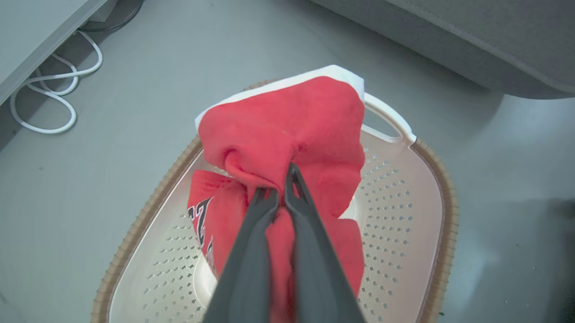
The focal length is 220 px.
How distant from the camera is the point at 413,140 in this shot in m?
0.198

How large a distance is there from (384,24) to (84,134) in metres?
0.533

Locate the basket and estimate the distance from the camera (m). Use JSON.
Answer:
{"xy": [407, 233], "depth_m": 0.219}

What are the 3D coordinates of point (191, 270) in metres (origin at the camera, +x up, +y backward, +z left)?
(-0.144, -0.269, 0.116)

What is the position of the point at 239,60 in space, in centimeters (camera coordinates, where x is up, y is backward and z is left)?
(17.7, -41.2, 8.8)

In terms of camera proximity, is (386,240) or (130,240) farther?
(386,240)

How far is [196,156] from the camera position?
20.1 cm

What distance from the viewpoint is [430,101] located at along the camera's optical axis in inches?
15.03

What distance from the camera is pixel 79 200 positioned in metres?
0.334

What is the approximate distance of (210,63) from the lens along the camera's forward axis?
16.18 inches

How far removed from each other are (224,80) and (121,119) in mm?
191

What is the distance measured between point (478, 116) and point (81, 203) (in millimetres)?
671

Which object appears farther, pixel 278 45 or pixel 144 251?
pixel 278 45

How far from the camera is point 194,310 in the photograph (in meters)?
0.251

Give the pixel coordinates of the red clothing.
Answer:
(310, 125)

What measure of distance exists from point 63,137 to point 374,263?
1.719ft

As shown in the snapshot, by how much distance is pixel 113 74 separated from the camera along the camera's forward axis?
0.404 metres

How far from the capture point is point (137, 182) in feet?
1.127

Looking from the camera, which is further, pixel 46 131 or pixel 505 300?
pixel 46 131
